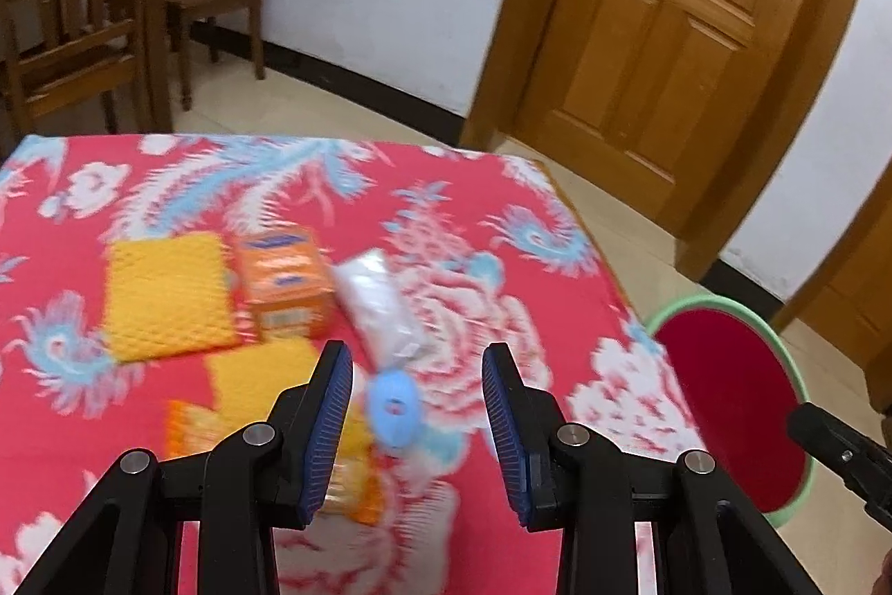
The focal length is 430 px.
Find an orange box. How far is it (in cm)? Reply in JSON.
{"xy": [286, 282], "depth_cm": 20.3}
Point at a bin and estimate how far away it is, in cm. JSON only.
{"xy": [729, 393], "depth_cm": 38.7}
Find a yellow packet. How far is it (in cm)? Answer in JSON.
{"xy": [168, 299], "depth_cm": 20.6}
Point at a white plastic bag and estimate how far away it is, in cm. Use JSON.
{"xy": [379, 306], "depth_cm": 22.8}
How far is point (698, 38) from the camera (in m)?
1.062
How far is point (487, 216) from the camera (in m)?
0.351
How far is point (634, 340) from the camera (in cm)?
27.9
